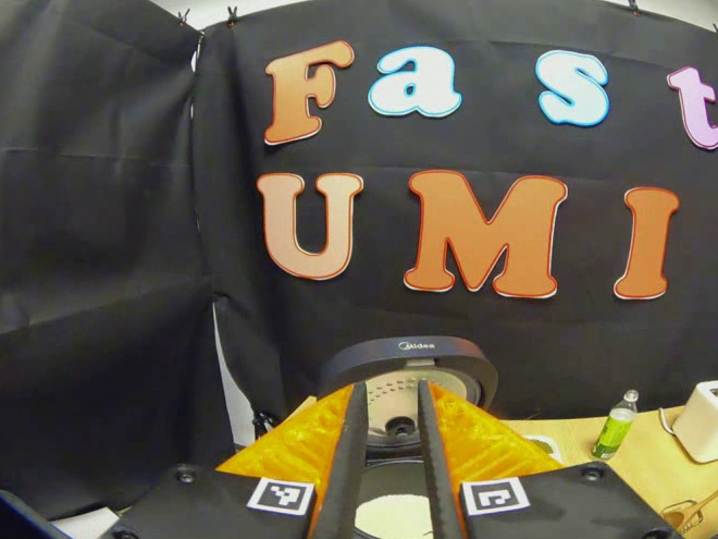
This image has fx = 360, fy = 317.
[INFO] the surface at (640, 81) distance from lens: 52.8cm
[INFO] closer: the surface at (162, 314) or the surface at (581, 60): the surface at (581, 60)
[INFO] the surface at (502, 36) depth: 63.0cm
[INFO] the surface at (663, 225) depth from viewpoint: 59.2cm
